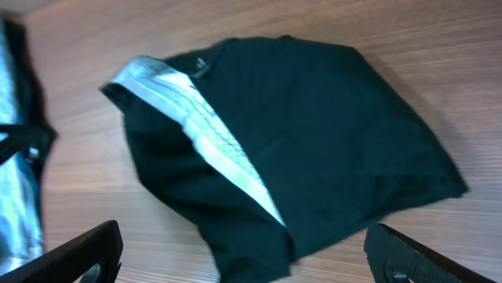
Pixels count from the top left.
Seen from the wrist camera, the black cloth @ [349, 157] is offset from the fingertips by 0.108 m to the right.
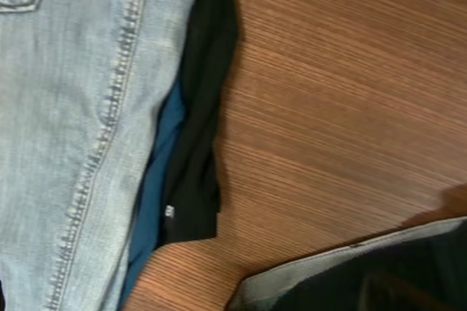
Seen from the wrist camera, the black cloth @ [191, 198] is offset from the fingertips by 0.005 m to the right.
